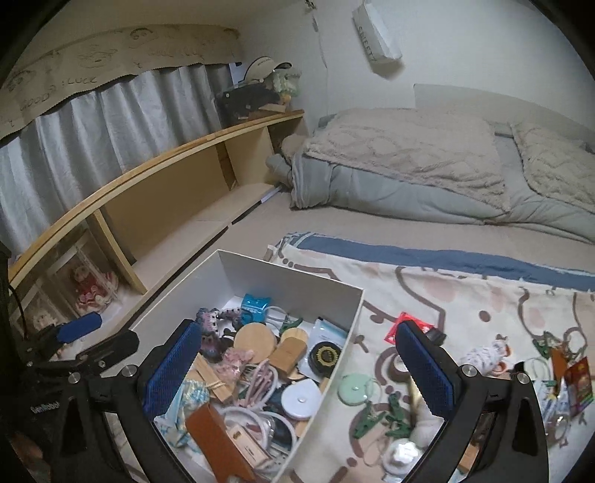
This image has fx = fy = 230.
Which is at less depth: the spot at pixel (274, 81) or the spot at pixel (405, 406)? The spot at pixel (405, 406).
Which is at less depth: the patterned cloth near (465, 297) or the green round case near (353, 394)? The green round case.
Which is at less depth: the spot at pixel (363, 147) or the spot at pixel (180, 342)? The spot at pixel (180, 342).
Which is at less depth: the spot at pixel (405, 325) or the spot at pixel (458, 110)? The spot at pixel (405, 325).
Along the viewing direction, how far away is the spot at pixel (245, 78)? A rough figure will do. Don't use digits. Eight hundred twelve millimetres.
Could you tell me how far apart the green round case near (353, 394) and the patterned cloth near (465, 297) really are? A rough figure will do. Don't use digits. Two hundred fifty-eight millimetres.
